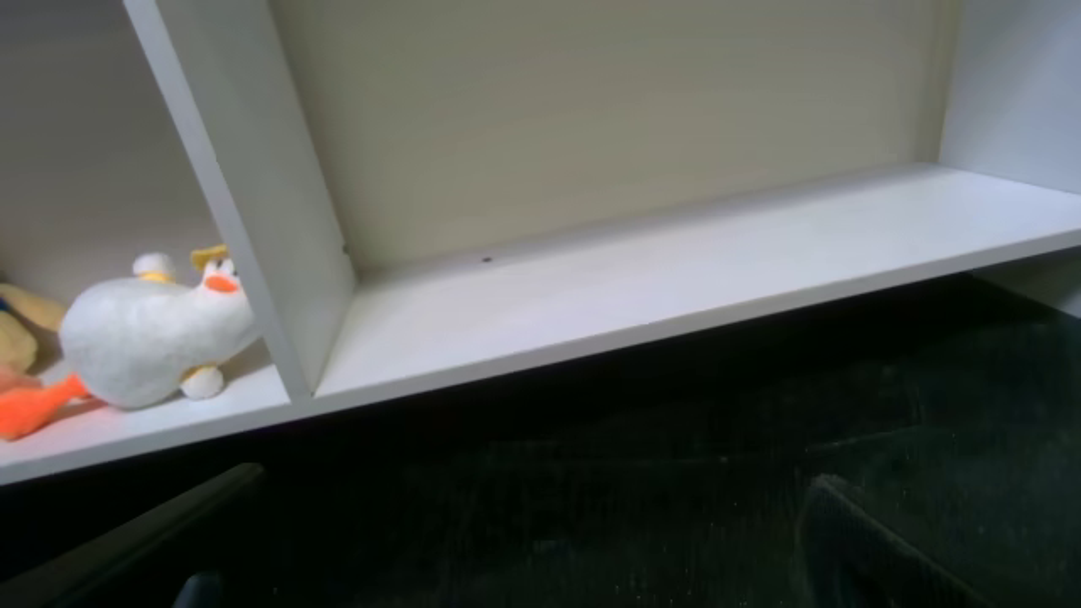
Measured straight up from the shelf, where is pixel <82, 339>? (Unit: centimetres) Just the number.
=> 5.1
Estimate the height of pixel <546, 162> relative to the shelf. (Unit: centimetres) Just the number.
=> 6.2
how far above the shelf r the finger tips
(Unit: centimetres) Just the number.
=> 8.9
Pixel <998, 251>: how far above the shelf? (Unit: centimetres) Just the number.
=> 0.0
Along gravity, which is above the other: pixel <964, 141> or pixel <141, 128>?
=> pixel <141, 128>
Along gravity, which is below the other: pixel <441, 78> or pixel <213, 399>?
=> pixel <213, 399>
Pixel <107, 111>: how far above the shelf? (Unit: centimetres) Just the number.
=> 16.1
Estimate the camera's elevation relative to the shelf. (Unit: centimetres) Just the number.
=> 16.0
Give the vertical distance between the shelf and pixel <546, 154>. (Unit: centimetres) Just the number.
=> 6.8
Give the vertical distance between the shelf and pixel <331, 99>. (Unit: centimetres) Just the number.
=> 14.0
